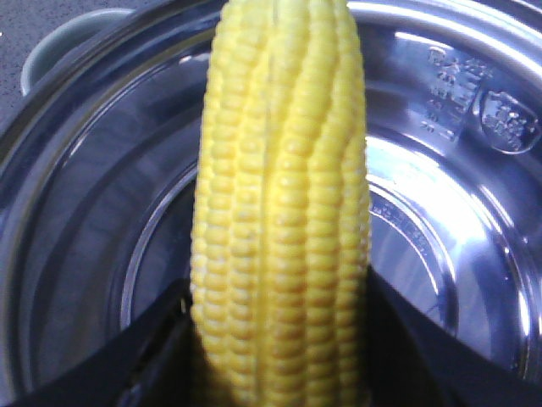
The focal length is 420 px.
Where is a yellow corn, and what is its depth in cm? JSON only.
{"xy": [281, 231], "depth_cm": 9.2}
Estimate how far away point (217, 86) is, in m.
0.10
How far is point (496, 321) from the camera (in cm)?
18.9
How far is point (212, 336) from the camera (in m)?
0.09
